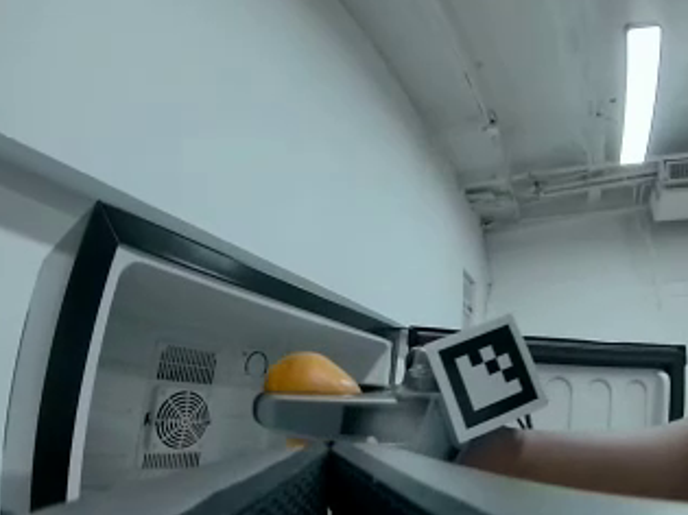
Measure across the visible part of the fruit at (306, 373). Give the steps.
True size: about 6.5 cm
Opposite edges: (267, 373), (348, 373)
Apparent size = 348 - 267 = 81 px
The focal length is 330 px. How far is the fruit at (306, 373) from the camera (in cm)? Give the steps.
Depth = focal length * true size / apparent size = 330 * 6.5 / 81 = 26.5 cm
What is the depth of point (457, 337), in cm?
20.4
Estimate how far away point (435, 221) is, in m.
2.24
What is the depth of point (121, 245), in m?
0.20
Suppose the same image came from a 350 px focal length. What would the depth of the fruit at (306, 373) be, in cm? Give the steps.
Depth = focal length * true size / apparent size = 350 * 6.5 / 81 = 28.1 cm
